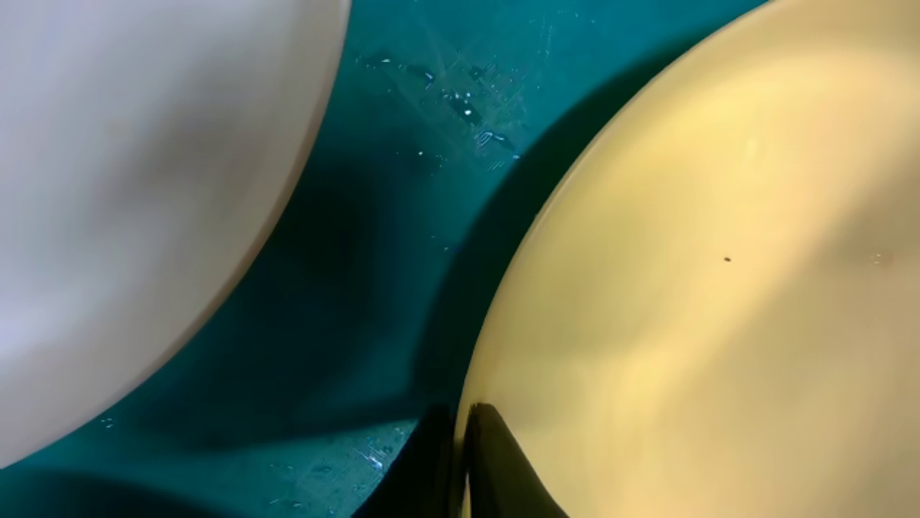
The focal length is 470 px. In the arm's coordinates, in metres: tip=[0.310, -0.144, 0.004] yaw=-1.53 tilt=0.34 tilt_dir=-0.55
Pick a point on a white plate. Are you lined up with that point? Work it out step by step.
White plate: pixel (130, 187)
Where the gripper would land: (449, 401)
Gap right in the picture: about -0.058 m
Gap up in the picture: about 0.047 m
Picture right, in the arm's axes = (cos(yaw), sin(yaw)) = (cos(-1.53), sin(-1.53)) = (0.041, -0.999)
Picture up, in the arm's axes = (-sin(yaw), cos(yaw)) = (0.999, 0.041)
Move = gap right * picture right + gap up * picture up = -0.058 * (0.041, -0.999) + 0.047 * (0.999, 0.041) = (0.045, 0.060) m
Target = tip + move = (0.310, -0.144) + (0.045, 0.060) = (0.355, -0.084) m
Distance to move = sqrt(0.045^2 + 0.060^2) = 0.075 m
Lined up (within 0.02 m)? 0.075 >= 0.02, so no
